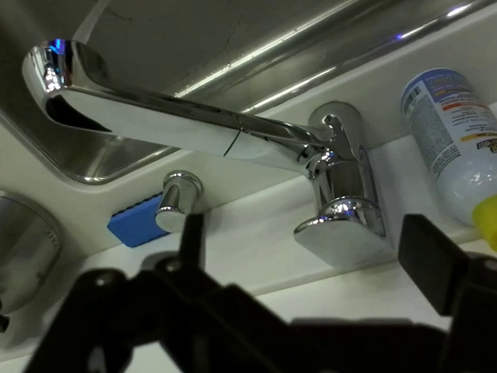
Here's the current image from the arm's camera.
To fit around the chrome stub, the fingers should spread 4.2 cm.
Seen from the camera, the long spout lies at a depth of 29.2 cm.
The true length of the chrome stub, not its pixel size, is 8.1 cm.
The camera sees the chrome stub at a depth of 48.2 cm.
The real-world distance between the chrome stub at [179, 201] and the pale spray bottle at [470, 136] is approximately 30.6 cm.
